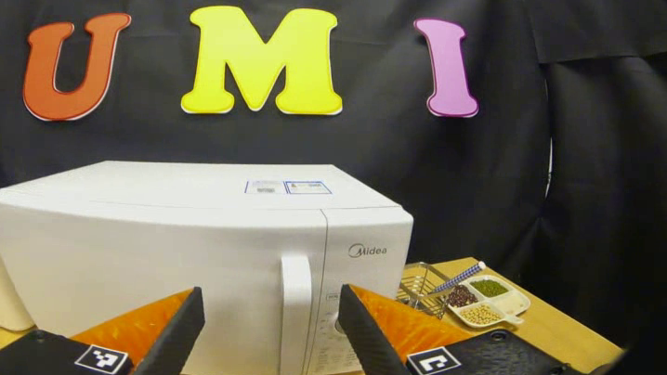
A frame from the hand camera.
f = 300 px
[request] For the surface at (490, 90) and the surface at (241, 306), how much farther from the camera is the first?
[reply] My estimate is 17.7 in.
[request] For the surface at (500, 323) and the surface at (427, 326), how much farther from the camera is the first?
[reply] My estimate is 10.2 in.
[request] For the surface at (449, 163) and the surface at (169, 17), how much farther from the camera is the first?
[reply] My estimate is 7.5 in.
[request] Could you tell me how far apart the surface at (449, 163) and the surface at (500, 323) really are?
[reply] I get 16.1 in.
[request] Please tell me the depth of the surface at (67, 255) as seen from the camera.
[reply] About 6.2 in from the camera.
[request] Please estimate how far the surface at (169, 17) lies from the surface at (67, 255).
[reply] I get 22.8 in.
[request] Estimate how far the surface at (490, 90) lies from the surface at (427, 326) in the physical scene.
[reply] Straight line: 29.3 in.
